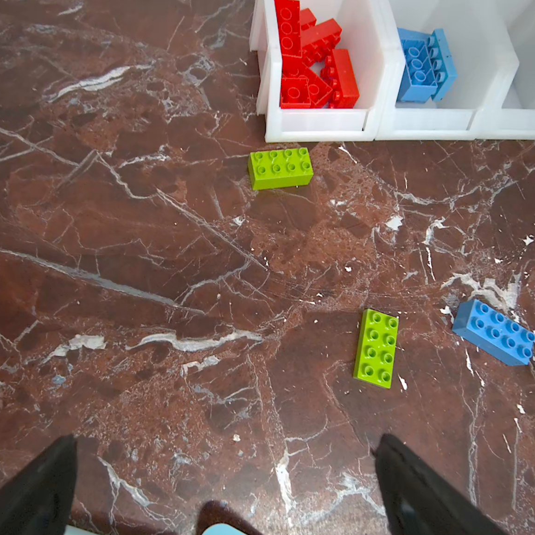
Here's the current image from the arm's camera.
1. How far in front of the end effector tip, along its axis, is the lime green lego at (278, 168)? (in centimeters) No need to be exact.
Around 28cm
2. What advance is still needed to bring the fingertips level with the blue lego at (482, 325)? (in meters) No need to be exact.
Around 0.18m
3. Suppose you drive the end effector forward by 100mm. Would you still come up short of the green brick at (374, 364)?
Yes
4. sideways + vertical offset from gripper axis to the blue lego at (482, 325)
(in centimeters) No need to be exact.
Right by 25cm / down by 8cm
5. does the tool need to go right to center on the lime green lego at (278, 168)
Yes
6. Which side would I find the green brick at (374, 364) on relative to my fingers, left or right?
Right
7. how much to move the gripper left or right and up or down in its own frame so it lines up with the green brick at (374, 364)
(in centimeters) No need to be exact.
Right by 14cm / down by 11cm
